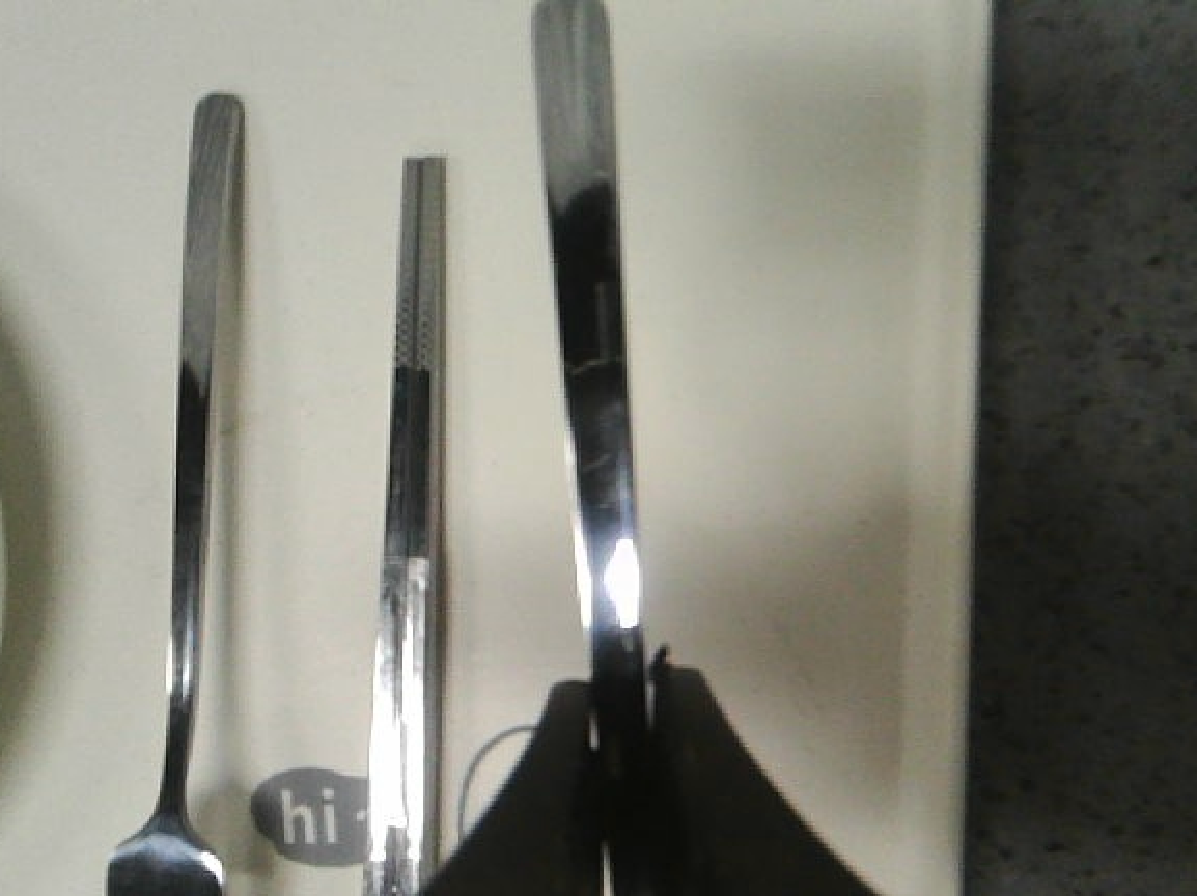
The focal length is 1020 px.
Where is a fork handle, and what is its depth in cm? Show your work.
Location: (216, 125)
Edges: (165, 812), (220, 95)
Apparent size = sqrt((220 - 165)^2 + (812 - 95)^2) = 719 px
Physical size: about 13.9 cm
Distance from the camera = focal length * physical size / apparent size = 1020 * 13.9 / 719 = 19.7 cm
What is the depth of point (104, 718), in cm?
20.8
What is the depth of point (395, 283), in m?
0.197
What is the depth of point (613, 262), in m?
0.092
